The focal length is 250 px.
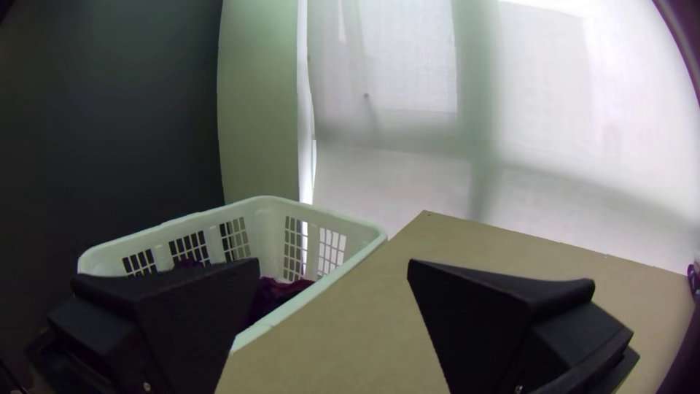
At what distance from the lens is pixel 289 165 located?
0.871 metres

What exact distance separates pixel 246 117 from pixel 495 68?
0.894 meters

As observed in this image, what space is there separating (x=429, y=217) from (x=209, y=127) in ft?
3.362

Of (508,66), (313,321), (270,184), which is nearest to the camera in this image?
(313,321)

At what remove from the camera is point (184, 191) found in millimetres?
1014

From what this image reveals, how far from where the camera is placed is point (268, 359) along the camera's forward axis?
0.666ft

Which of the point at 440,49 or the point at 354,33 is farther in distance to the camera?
the point at 354,33

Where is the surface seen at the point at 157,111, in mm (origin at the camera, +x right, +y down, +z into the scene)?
(-734, -376, 818)

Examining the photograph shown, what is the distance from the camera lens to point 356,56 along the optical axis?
619mm

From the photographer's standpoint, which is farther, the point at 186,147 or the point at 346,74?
the point at 186,147

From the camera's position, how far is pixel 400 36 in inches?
20.97

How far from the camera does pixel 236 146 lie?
103.0 cm

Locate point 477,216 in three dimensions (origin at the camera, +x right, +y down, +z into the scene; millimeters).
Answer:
(359, 36, 548)

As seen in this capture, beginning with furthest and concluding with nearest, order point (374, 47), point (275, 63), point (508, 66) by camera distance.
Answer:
point (275, 63) > point (374, 47) > point (508, 66)

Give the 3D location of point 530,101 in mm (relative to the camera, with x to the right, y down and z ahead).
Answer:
(445, -226, 401)

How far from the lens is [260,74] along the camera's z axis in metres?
0.841

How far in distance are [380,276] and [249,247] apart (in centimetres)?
45.4

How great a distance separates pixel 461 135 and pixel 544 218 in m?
0.290

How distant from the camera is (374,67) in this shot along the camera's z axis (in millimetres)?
602

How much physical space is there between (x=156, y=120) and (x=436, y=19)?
1066 millimetres

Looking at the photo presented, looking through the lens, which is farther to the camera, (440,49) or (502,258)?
(440,49)

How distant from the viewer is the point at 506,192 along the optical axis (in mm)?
491

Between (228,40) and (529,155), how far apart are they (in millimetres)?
1212
